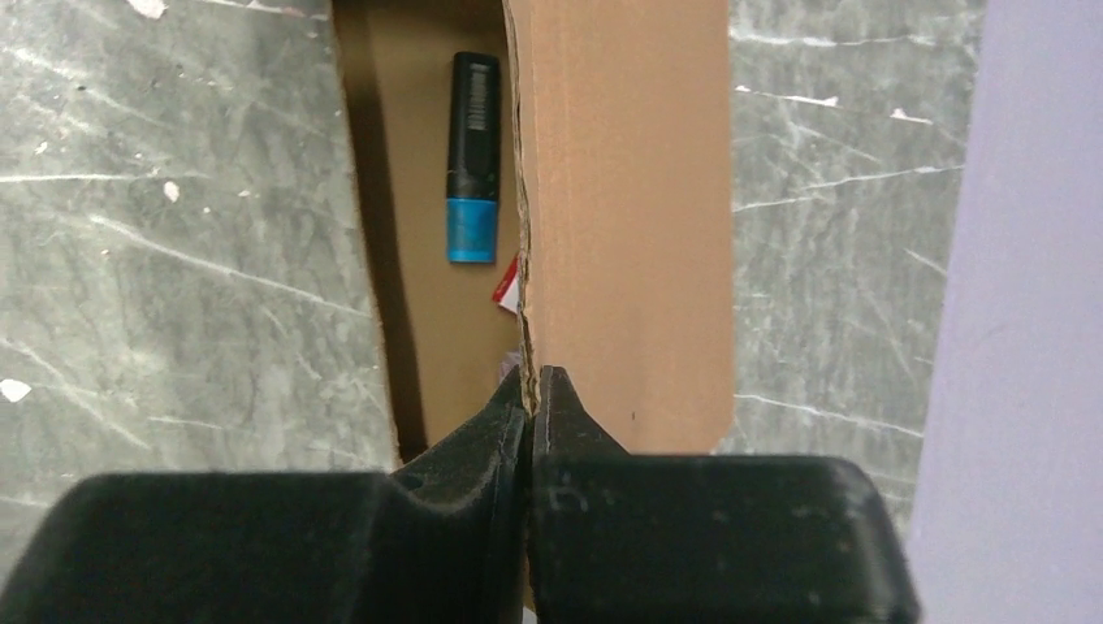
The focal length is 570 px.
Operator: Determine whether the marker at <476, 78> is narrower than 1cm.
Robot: Nope
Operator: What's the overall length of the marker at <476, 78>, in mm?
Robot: Around 108mm
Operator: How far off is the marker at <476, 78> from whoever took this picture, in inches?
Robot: Around 11.4in
